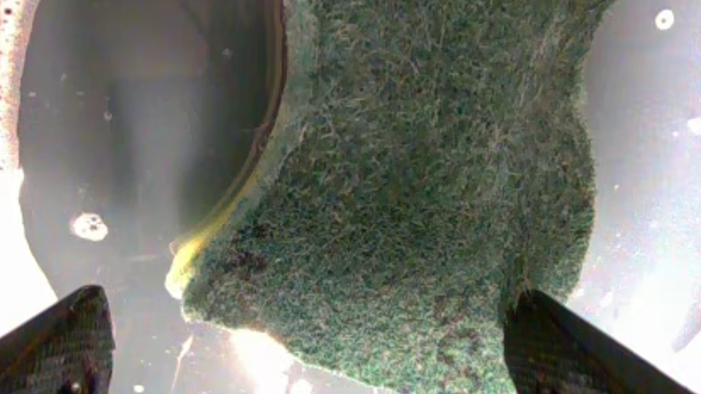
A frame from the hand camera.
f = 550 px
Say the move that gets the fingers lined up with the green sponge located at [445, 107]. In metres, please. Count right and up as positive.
[0.021, 0.037]
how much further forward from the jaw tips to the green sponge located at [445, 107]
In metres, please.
0.007
